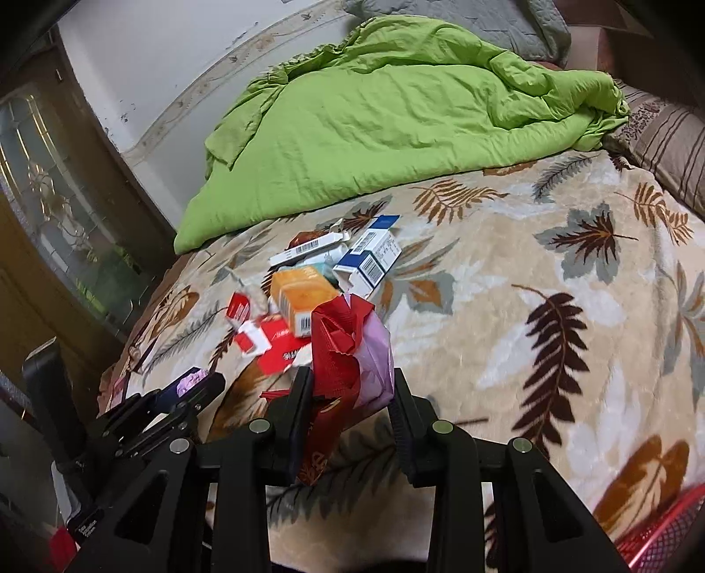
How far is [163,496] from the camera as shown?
4.2 cm

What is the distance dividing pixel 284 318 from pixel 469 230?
23.4 cm

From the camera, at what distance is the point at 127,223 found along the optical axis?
840mm

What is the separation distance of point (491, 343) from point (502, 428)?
0.073 meters

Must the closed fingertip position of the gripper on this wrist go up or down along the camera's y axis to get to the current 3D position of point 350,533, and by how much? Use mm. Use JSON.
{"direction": "down", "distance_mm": 128}

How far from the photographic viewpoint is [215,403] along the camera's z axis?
0.898 feet

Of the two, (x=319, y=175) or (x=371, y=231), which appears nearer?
(x=371, y=231)

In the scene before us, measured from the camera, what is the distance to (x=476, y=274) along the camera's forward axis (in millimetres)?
254

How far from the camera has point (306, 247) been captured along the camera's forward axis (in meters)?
0.353

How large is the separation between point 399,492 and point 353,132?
621 mm

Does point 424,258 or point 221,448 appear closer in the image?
point 221,448

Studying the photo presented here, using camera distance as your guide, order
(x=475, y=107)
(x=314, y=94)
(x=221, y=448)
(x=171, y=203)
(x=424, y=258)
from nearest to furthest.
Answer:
(x=221, y=448)
(x=424, y=258)
(x=475, y=107)
(x=314, y=94)
(x=171, y=203)

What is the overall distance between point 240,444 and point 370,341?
0.063 m

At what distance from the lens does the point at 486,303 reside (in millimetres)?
228

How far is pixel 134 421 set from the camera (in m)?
0.153

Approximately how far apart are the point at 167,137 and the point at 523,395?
4.444ft

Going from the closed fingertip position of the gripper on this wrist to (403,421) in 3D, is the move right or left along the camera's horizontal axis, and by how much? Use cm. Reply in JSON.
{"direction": "right", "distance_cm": 1.8}

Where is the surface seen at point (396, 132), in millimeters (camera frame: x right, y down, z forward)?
(102, -358, 475)

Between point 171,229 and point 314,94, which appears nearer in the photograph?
point 314,94

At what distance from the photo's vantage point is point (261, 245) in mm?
528

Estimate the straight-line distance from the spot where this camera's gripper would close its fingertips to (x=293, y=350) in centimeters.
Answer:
10.5

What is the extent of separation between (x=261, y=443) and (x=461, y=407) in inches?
6.01

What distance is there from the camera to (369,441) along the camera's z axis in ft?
0.603

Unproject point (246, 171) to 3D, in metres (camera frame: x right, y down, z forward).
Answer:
(-0.248, -0.328, 0.577)

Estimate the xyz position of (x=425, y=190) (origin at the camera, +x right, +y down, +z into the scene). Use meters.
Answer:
(0.135, -0.197, 0.425)

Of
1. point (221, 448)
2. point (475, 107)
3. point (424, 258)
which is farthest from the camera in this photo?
point (475, 107)

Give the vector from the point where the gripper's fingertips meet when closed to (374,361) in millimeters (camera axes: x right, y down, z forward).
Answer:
(10, -14, -23)
